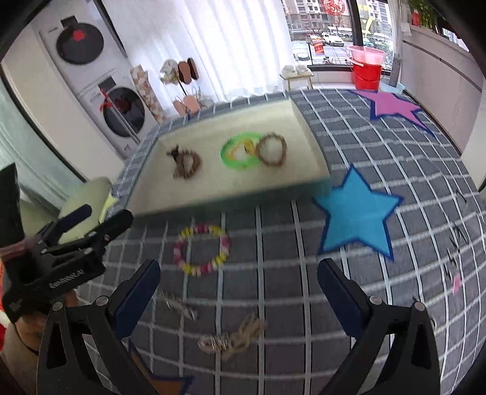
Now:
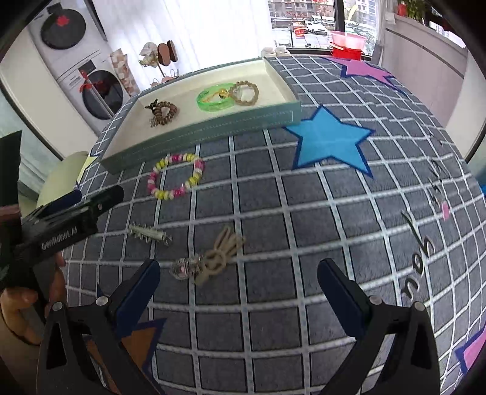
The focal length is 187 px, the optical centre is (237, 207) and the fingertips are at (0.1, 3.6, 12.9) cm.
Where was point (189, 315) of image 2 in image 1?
[214, 377]
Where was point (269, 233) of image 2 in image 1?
[289, 321]
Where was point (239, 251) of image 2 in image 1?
[261, 335]
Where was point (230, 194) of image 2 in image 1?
[256, 279]
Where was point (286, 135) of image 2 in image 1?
[314, 209]
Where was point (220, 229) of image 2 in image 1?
[245, 314]
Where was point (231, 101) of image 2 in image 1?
[257, 161]
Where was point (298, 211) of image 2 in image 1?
[317, 304]
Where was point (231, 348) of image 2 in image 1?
out of view
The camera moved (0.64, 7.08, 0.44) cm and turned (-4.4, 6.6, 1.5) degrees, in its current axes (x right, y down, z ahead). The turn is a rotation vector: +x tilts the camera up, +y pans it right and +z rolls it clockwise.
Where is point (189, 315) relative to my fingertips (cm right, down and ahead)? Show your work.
Same point in image 1: (214, 377)
Lens distortion: too large to triangulate
Depth: about 13.2 cm
Right of the camera: about -4.0 cm
Down from the camera: about 8.9 cm
Offset = (right, down, depth) - fingertips = (-4.0, 8.9, 13.2) - (0.1, 3.6, 12.9) = (-4.1, 5.3, 0.3) cm
If I closed now, would that point be between the fingertips? no
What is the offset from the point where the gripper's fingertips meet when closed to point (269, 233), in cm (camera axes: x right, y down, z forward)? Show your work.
Same point in image 1: (289, 321)
Lens distortion: too large to triangulate
Depth: about 15.2 cm
Right of the camera = (x - centre x) * depth / focal length = (269 - 237) * 15.2 / 187 = 2.6 cm
Down from the camera = (y - centre y) * depth / focal length = (233 - 207) * 15.2 / 187 = 2.1 cm
Offset = (right, down, depth) - fingertips = (2.6, 2.1, 15.2) - (0.1, 3.6, 12.9) = (2.5, -1.5, 2.3) cm
If I closed now, would that point be between the fingertips? no
